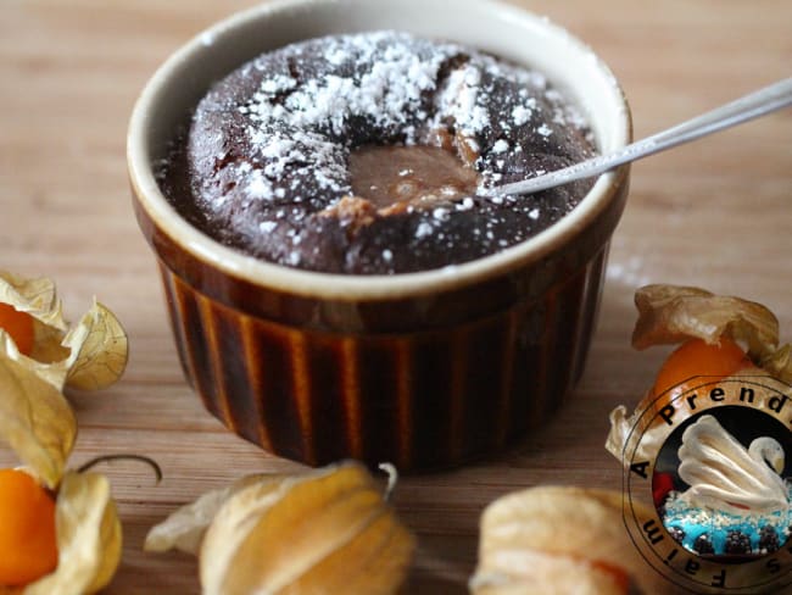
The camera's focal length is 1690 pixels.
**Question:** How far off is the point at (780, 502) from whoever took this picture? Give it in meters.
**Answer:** 0.289 m

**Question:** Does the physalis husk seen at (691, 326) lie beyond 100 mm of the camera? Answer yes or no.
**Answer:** Yes

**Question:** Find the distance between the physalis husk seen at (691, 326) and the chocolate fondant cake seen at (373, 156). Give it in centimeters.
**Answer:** 6.6 cm

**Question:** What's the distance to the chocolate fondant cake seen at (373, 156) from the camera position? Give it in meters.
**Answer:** 0.314 m

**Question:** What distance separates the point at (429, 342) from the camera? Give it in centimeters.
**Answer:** 28.8 cm

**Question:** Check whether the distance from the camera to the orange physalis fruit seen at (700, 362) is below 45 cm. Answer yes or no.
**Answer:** Yes

